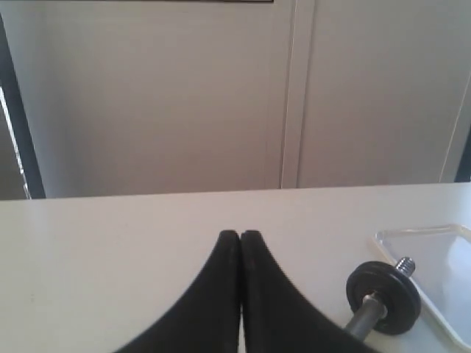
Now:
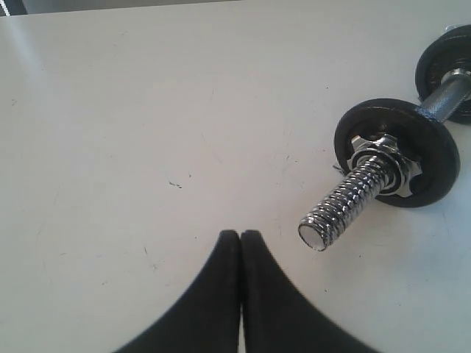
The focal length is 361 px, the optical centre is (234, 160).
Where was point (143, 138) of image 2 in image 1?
hidden
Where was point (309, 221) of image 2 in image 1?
out of view
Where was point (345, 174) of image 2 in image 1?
out of view
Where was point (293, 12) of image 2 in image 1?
[262, 206]
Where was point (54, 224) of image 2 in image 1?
out of view
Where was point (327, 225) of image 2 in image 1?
out of view
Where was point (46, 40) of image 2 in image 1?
[62, 232]
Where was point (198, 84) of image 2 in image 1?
[183, 284]
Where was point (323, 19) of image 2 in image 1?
[285, 215]
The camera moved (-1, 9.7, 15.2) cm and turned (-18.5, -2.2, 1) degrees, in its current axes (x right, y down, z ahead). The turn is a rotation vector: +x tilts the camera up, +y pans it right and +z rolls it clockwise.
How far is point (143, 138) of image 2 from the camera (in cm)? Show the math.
Match in image 1: hidden, so can't triangulate
Depth ≈ 36.0 cm
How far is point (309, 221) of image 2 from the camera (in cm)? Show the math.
Match in image 1: out of view, so can't triangulate
Depth ≈ 21.4 cm
